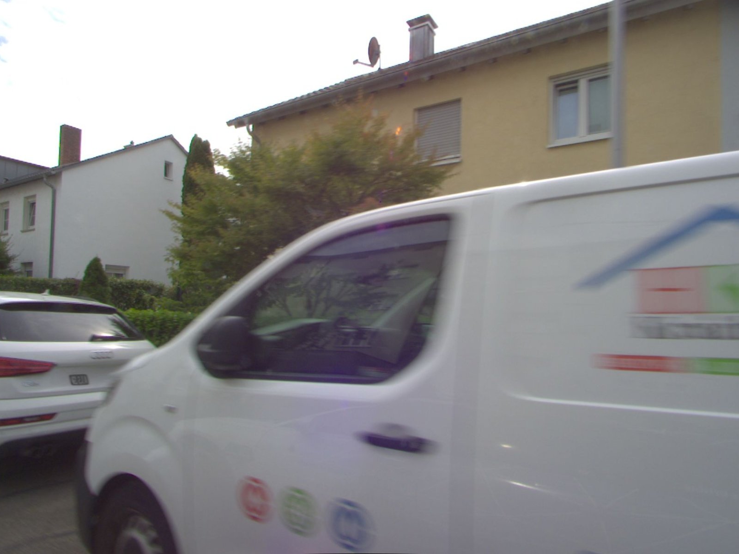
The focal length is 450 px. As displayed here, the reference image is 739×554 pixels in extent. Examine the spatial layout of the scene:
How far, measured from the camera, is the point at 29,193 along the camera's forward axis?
18649 millimetres

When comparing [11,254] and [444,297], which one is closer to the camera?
[444,297]

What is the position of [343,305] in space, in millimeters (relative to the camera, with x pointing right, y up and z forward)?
(-94, -100, 1632)

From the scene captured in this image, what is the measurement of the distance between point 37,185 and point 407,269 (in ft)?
72.1

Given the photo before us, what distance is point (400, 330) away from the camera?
3.20 m

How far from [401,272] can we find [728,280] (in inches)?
35.6

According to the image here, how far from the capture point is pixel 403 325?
3249 mm

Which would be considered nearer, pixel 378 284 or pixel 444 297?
pixel 444 297

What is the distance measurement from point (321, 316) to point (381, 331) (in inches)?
62.7

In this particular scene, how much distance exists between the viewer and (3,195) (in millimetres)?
19940

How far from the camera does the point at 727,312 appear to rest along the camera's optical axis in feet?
3.98

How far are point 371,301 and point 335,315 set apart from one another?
227mm

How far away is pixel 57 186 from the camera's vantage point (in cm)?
1734

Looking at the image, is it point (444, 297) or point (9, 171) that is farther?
point (9, 171)

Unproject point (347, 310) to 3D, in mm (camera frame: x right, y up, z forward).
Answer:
(-83, -120, 1653)

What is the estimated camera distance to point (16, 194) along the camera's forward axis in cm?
1927

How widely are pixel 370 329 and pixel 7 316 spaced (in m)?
3.07

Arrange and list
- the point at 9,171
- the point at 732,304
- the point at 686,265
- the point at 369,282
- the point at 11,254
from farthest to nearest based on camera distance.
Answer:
1. the point at 9,171
2. the point at 11,254
3. the point at 369,282
4. the point at 686,265
5. the point at 732,304

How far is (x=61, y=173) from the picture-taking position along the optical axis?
17293 mm

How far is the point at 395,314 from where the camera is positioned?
326 centimetres

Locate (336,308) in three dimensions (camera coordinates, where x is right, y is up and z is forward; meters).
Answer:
(-0.12, -0.11, 1.69)

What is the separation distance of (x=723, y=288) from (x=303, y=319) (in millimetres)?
1393

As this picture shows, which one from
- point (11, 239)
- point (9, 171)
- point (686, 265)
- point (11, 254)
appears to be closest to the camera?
point (686, 265)
